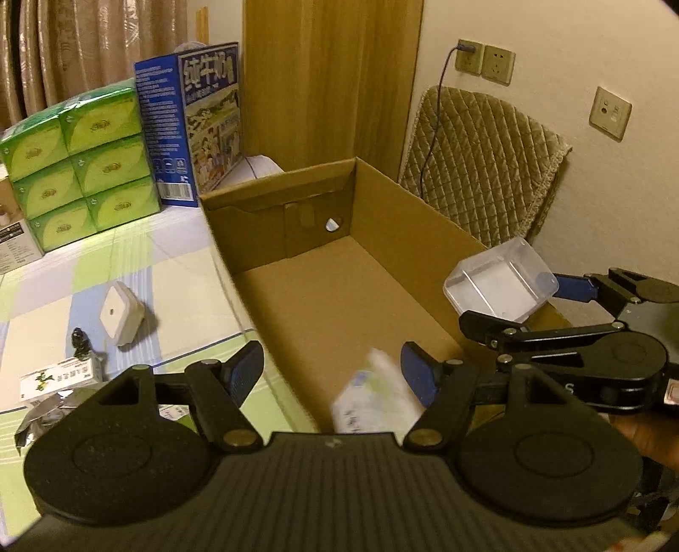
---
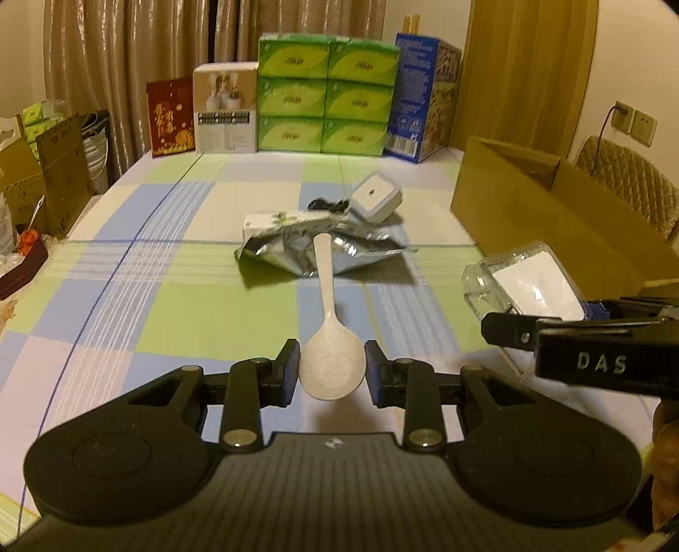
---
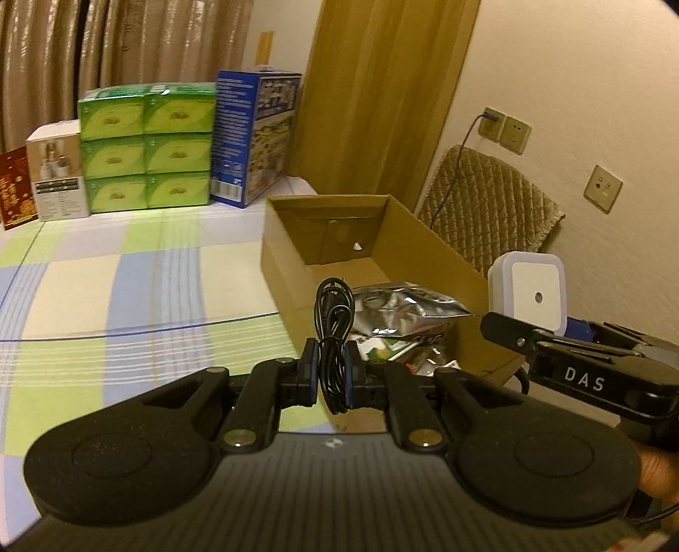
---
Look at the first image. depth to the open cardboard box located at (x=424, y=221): 0.330 m
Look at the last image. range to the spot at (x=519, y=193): 0.686 m
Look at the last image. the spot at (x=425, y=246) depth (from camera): 0.450 m
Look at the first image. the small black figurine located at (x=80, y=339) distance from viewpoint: 0.294 m
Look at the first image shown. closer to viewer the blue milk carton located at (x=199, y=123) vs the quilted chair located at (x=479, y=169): the blue milk carton
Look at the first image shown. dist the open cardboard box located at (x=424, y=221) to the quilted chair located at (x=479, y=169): 0.451 m
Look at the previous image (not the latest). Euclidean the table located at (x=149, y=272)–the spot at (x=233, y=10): 1.361 m
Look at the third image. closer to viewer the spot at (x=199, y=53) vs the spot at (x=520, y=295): the spot at (x=520, y=295)
